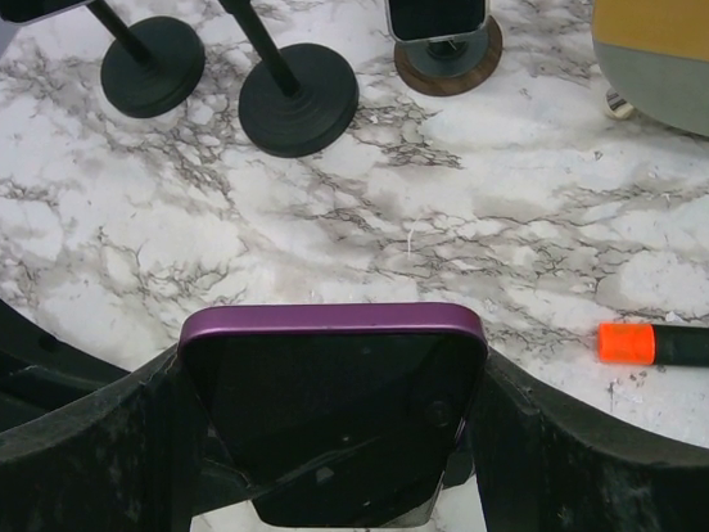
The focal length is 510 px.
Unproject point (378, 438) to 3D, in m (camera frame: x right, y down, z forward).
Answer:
(0.007, 0.048, 0.139)

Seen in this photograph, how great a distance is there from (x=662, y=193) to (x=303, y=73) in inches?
12.24

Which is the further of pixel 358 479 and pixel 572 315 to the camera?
pixel 572 315

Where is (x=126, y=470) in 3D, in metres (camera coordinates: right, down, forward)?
(-0.041, 0.037, 0.088)

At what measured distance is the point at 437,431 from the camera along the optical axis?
136mm

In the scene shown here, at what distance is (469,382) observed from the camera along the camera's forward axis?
0.394 feet

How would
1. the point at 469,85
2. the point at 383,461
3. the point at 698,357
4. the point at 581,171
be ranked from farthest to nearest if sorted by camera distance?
1. the point at 469,85
2. the point at 581,171
3. the point at 698,357
4. the point at 383,461

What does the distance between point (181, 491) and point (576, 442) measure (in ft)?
0.29

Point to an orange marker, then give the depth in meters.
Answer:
[681, 345], 0.323 meters

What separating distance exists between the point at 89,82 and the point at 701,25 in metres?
0.55

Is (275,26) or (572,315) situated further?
(275,26)

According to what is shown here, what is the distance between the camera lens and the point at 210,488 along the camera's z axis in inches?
6.21

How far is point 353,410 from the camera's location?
0.13 meters

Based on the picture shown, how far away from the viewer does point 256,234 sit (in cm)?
44.0

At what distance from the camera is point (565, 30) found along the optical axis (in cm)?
43.1

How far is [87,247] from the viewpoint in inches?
18.84

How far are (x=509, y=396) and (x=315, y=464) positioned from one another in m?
0.07

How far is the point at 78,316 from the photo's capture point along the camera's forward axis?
1.500 ft

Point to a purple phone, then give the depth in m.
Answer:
(329, 400), 0.125 m
